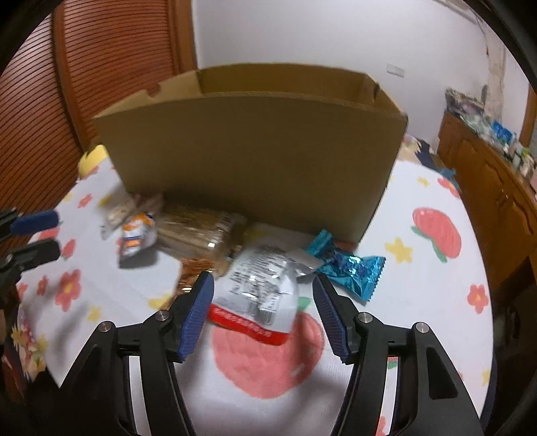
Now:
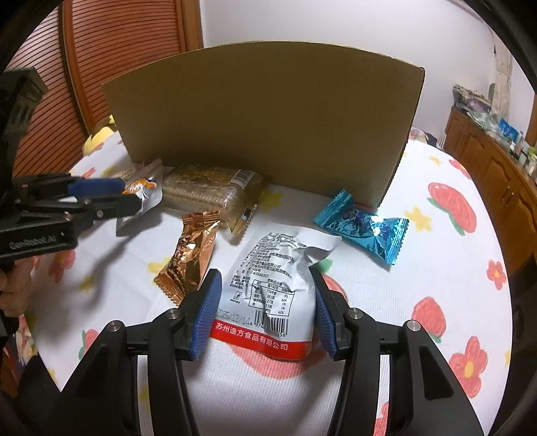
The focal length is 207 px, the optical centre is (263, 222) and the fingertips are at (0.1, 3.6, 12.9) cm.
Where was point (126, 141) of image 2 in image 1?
[120, 171]
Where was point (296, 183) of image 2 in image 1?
[278, 221]
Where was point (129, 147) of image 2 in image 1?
[123, 177]
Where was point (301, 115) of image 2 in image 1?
[285, 161]
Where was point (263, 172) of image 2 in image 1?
[247, 212]
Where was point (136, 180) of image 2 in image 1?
[136, 215]
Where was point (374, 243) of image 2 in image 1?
[351, 282]
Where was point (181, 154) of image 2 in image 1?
[172, 190]
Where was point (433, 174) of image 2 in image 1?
[420, 198]
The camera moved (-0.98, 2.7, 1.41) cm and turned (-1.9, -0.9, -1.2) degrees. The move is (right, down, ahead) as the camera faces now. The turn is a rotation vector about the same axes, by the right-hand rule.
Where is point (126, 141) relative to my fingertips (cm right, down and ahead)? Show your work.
Same point in image 1: (120, 171)
Lens distortion: too large to triangulate
Estimated depth ≈ 20.7 cm
Right of the camera ≈ -17.4 cm
Down from the camera ≈ -10.4 cm
From the fingertips = (right, down, depth) − fingertips = (-17.4, -10.4, 20.7) − (0.1, 3.6, 12.9) = (-17.5, -14.0, 7.8) cm
Would closing now pinch that exact spot? no
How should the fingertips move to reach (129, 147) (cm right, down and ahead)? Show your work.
Same point in image 1: (123, 177)
Lens distortion: too large to triangulate
Estimated depth ≈ 21.5 cm
Right of the camera ≈ -17.4 cm
Down from the camera ≈ -9.8 cm
From the fingertips = (right, down, depth) − fingertips = (-17.4, -9.8, 21.5) − (0.1, 3.6, 12.9) = (-17.5, -13.4, 8.6) cm
Would closing now pinch that exact spot? no
